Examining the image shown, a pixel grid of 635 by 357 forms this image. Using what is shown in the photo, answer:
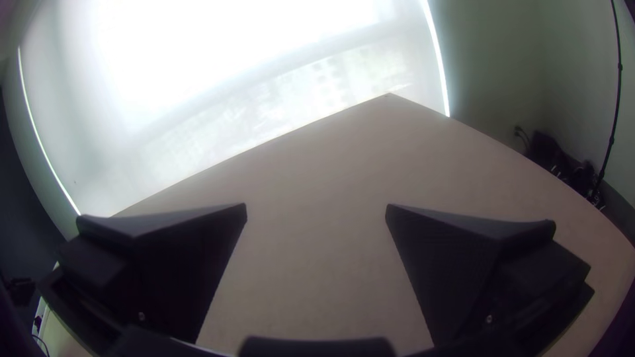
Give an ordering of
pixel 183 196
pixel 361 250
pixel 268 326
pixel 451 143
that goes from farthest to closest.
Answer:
pixel 183 196 → pixel 451 143 → pixel 361 250 → pixel 268 326

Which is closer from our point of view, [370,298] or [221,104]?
[370,298]

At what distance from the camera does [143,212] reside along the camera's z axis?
0.459 metres

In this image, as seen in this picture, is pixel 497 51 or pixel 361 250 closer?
pixel 361 250

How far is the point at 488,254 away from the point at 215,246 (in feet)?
0.291

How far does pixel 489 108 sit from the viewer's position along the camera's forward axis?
761 millimetres

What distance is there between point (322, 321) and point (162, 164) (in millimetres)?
795

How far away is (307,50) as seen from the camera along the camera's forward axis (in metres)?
0.638

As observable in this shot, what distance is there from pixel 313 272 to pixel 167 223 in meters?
0.180

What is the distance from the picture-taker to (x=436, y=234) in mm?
65

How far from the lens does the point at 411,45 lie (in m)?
0.666

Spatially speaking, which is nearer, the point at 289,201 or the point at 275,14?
the point at 289,201

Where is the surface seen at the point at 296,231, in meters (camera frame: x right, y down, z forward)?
(-0.026, 0.096, 0.259)

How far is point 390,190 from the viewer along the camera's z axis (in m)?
0.263

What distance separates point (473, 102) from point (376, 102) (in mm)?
538

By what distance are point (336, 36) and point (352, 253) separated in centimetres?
62.0

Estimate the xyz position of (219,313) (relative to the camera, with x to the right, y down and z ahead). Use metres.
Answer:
(-0.103, 0.170, 0.178)

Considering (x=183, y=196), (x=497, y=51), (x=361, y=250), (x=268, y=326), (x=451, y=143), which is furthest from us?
(x=497, y=51)

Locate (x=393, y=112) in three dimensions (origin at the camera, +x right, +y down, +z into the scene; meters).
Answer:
(0.157, -0.081, 0.451)

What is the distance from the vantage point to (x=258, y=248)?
0.252m

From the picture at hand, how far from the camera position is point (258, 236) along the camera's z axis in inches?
10.68

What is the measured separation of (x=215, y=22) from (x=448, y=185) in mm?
703

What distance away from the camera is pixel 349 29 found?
62.4 cm
